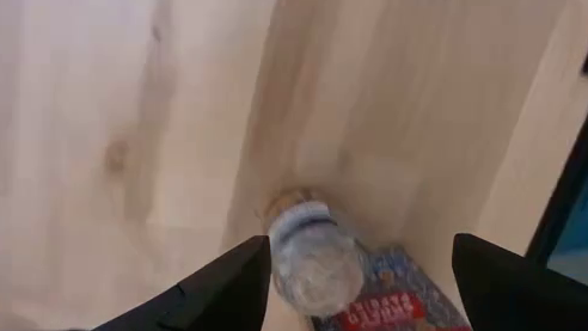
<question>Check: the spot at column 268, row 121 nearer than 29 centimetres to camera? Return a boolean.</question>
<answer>True</answer>
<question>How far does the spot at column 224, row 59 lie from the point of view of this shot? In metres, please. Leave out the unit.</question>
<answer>0.175</answer>
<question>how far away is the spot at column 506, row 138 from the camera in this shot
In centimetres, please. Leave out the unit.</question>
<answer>20.6</answer>
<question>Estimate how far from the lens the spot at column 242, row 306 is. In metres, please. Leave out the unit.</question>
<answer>0.081</answer>
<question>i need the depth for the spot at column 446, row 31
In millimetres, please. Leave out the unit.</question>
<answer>185</answer>
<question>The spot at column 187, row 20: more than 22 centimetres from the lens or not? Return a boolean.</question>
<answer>False</answer>
